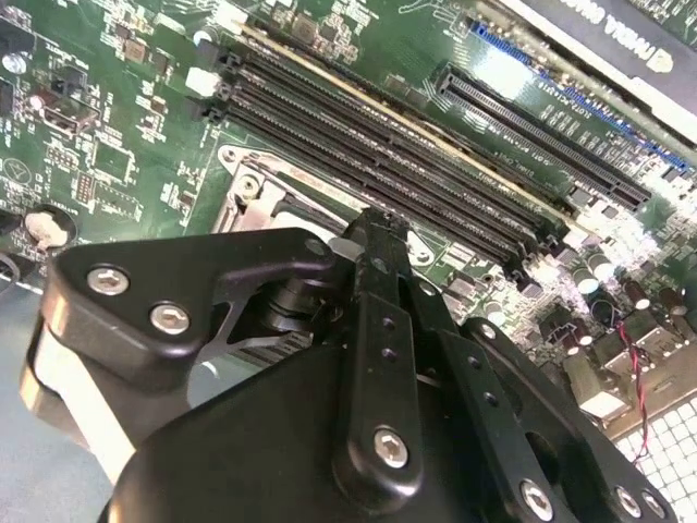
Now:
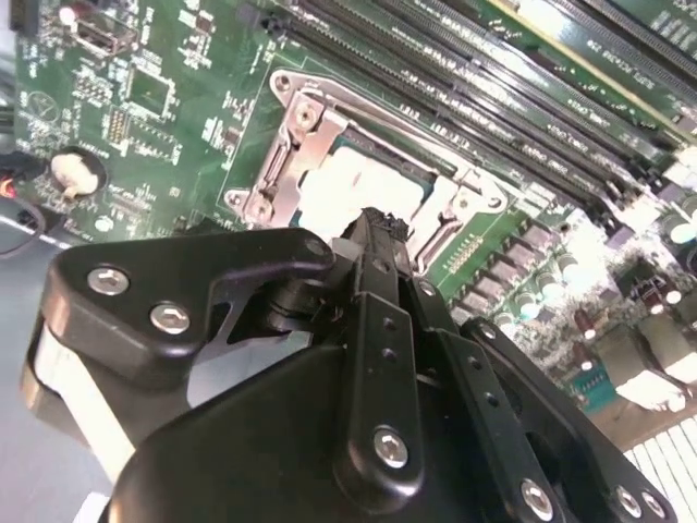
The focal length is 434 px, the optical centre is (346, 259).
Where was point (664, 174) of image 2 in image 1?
[562, 239]
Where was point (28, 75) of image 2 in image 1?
[4, 145]
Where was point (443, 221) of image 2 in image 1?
hidden
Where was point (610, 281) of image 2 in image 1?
[533, 324]
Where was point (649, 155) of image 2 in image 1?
[552, 219]
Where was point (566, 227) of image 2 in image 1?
[490, 278]
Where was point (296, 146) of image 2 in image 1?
[243, 209]
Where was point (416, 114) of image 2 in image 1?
[346, 184]
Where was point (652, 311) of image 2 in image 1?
[569, 352]
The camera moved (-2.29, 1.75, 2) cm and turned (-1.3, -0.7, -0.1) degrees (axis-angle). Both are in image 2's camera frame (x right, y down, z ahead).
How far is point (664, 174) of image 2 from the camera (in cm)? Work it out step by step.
Match in image 1: (562, 239)
Lens distortion: small
With the camera's turn undone = (562, 239) rotated by (1.3, 0.7, 0.1) degrees = (569, 229)
Shift in x = 569 - 664 = -95 px
Pixels from centre = 569 - 346 = 223 px
Depth = (focal length * move right - pixels from centre * move ahead) / shift = (434 * (-2.29) - 223 * 2) / (-95) = (-993.86 - 446) / (-95) = -1439.86 / (-95) = 15.2 cm
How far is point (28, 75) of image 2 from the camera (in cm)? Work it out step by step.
Match in image 1: (4, 145)
Lens distortion: small
With the camera's turn undone = (4, 145) rotated by (1.3, 0.7, 0.1) degrees = (11, 135)
Shift in y = 135 - 75 = 60 px
Pixels from centre = 135 - 259 = -124 px
Depth = (focal length * move down - pixels from centre * move ahead) / shift = (434 * 1.75 - (-124) * 2) / 60 = (759.5 - (-248)) / 60 = 1007.5 / 60 = 16.8 cm
